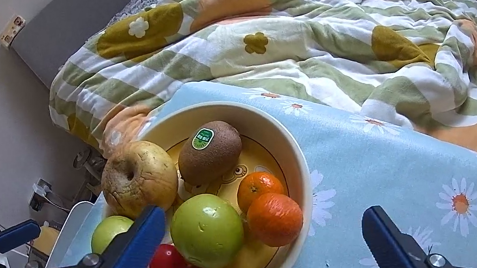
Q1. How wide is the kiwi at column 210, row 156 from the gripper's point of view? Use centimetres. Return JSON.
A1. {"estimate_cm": 4.5}

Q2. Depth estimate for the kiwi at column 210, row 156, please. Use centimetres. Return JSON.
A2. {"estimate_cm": 19.9}

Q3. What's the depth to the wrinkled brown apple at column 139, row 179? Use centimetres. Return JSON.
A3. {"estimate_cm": 17.4}

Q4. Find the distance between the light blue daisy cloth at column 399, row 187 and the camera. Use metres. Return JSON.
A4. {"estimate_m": 0.184}

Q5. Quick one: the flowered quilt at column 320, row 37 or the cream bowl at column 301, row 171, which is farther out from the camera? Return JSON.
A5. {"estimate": "flowered quilt"}

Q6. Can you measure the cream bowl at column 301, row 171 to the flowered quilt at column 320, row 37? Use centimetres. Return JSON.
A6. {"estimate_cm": 48.8}

